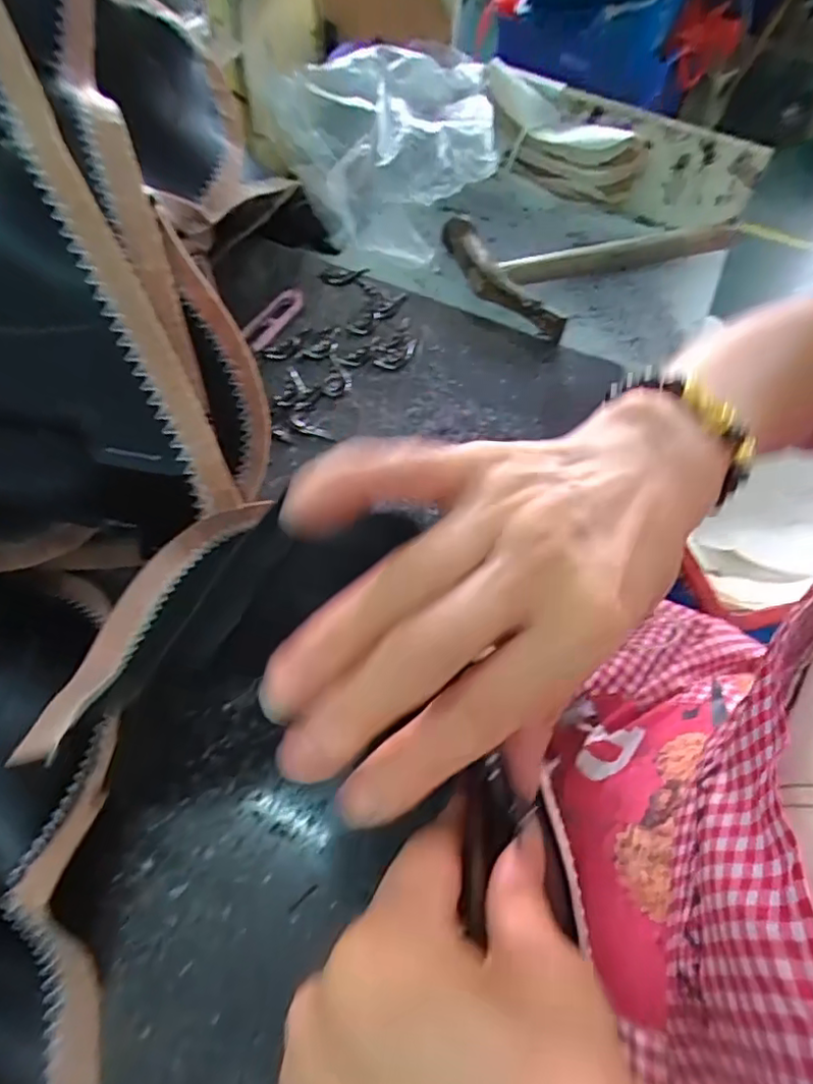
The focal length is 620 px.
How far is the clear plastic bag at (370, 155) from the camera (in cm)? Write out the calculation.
Opposite edges: (286, 155), (499, 155)
Actual size across the view: about 18.2 cm
Size in the image = 499 - 286 = 213 px
Depth = focal length * actual size / size in the image = 620 * 18.2 / 213 = 53.0 cm
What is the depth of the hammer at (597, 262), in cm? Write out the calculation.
Opposite edges: (441, 239), (730, 247)
Actual size across the view: about 25.5 cm
Size in the image = sqrt((730 - 441)^2 + (247 - 239)^2) = 289 px
Depth = focal length * actual size / size in the image = 620 * 25.5 / 289 = 54.7 cm
